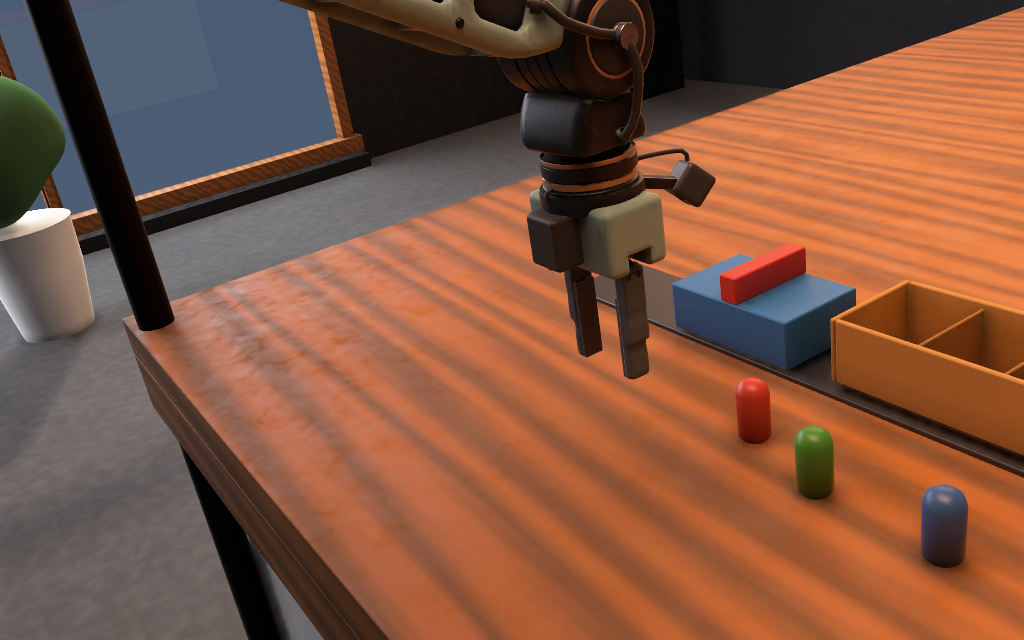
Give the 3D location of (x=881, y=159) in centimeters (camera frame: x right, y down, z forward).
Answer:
(50.1, -21.8, 130.9)

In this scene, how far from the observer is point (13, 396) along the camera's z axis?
3.480m

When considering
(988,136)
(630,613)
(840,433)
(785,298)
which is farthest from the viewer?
(988,136)

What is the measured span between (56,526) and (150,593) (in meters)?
0.518

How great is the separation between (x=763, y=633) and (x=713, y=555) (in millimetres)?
76

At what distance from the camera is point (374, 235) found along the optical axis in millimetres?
1355

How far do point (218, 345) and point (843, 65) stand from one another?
5046mm

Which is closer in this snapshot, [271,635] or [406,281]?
[406,281]

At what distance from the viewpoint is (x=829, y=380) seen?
0.802 m

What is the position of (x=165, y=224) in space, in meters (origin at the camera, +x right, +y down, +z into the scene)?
(-1.846, -0.509, 5.137)

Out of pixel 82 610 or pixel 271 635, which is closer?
pixel 271 635

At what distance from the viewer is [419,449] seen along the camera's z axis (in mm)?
815

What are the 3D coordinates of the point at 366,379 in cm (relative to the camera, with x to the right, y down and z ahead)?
(-14.3, 5.9, 95.0)

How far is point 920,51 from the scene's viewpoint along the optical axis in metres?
1.850

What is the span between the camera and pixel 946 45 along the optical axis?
1861mm

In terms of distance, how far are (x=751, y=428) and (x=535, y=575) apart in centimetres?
21.0

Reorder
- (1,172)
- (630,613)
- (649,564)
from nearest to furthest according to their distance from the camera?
(630,613)
(649,564)
(1,172)

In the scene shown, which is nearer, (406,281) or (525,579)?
(525,579)

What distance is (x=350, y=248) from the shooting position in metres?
1.320

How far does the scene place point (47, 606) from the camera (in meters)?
2.322

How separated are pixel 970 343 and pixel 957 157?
61.0 centimetres

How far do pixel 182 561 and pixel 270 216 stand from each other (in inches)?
115.53

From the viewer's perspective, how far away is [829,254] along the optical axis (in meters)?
1.048
